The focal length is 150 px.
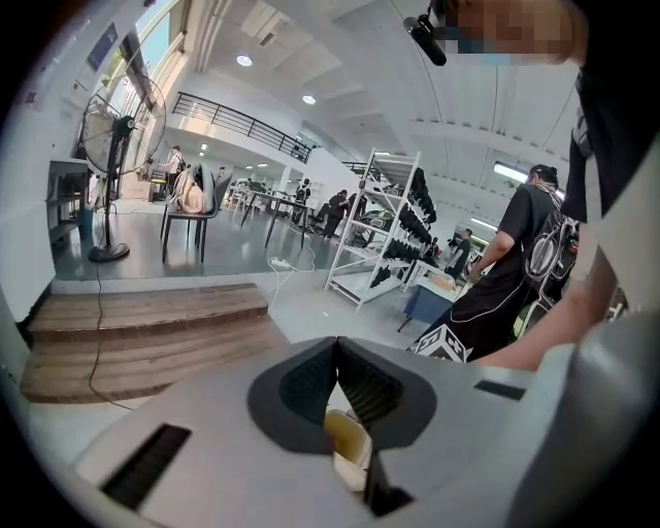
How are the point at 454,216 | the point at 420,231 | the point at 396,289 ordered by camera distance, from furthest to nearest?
1. the point at 454,216
2. the point at 396,289
3. the point at 420,231

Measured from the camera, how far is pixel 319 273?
2001 mm

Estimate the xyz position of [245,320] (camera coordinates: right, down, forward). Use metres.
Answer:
(-0.659, 0.450, 1.039)

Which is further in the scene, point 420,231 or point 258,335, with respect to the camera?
point 420,231

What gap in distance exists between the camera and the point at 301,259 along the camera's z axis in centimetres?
211.8

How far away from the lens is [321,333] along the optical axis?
133.3cm

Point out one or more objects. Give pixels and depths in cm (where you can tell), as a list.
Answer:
- bin (350,447)
- shelf rack (382,229): 182.3 cm

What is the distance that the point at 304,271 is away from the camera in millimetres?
1789

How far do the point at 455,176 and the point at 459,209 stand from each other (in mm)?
1893

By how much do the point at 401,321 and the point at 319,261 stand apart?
4.796ft

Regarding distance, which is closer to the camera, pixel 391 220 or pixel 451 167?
pixel 391 220

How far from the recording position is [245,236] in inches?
86.87

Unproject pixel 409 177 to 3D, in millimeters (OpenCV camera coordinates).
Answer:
(820, -890, 1455)

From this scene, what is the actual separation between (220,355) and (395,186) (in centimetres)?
236.3

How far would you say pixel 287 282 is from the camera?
164.5 centimetres

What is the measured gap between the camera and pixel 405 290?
3109 millimetres

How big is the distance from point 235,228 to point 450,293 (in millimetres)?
3360

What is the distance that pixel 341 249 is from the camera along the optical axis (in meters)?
2.020
